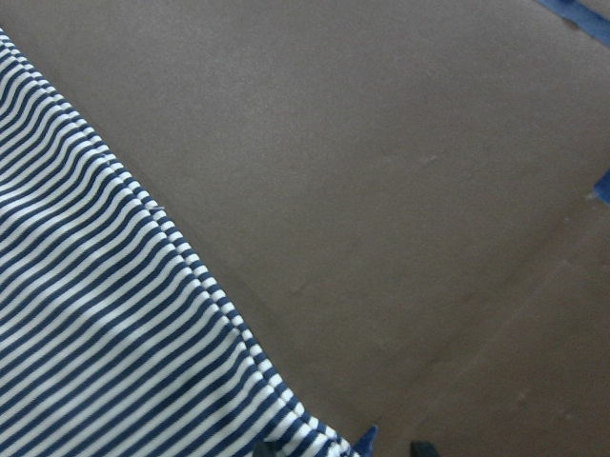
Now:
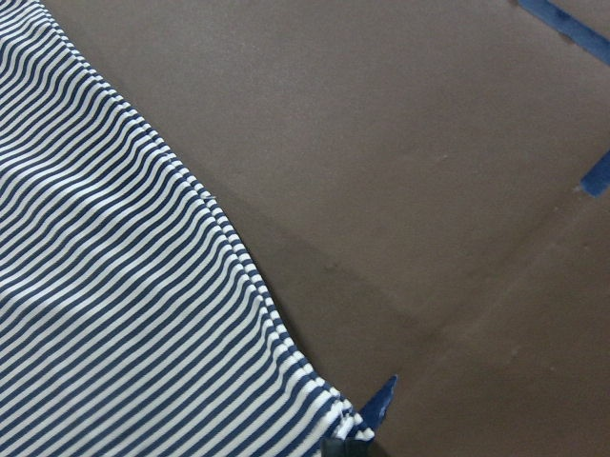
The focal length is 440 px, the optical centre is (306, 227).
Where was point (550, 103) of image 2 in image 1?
[554, 96]
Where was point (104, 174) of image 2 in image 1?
[28, 179]
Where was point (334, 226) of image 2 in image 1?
[301, 240]
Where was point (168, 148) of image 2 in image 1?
[106, 147]
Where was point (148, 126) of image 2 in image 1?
[83, 122]
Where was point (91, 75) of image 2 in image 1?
[19, 63]
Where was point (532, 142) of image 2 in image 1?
[535, 141]
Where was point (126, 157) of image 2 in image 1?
[55, 158]
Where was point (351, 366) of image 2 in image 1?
[320, 414]
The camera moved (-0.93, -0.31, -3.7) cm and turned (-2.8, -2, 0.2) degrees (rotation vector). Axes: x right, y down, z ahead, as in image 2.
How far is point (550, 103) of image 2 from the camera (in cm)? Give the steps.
In image 1: (554, 96)
Lens distortion: small
Corrected for the turn = (554, 96) rotated by (2.8, 2, -0.2) degrees = (578, 68)
Parallax in y = 68 - 103 = -35 px
Pixels from centre = 68 - 227 = -159 px
Depth = (focal length × move down - pixels from centre × move ahead) / parallax = (440 × (-0.31) - (-159) × (-3.7)) / (-35) = (-136.4 - 588.3) / (-35) = -724.7 / (-35) = 20.7 cm
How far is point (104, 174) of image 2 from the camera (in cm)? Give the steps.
In image 1: (28, 179)
Lens distortion: small
Corrected for the turn = (28, 179) rotated by (2.8, 2, -0.2) degrees = (47, 159)
Parallax in x = 47 - 104 = -57 px
Pixels from centre = 47 - 306 = -259 px
Depth = (focal length × move right - pixels from centre × move ahead) / parallax = (440 × (-0.93) - (-259) × (-3.7)) / (-57) = (-409.2 - 958.3) / (-57) = -1367.5 / (-57) = 24.0 cm
